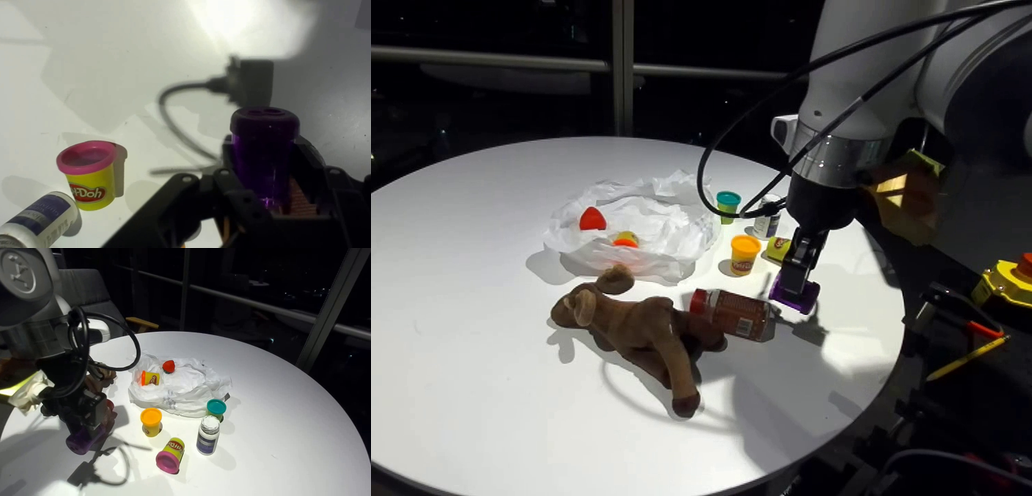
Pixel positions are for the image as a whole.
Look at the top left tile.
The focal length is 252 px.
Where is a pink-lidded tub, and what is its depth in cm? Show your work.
Location: (88, 177)
Opposite edges: (86, 141), (86, 210)
Size in pixels = 210 - 141 = 69 px
Physical size: about 6.7 cm
Distance from the camera = focal length * physical size / size in pixels = 252 * 6.7 / 69 = 24.5 cm
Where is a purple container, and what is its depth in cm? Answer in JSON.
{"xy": [264, 126], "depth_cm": 15.0}
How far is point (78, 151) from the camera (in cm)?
24.9
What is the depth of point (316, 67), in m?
0.217
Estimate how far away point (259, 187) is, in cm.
15.8
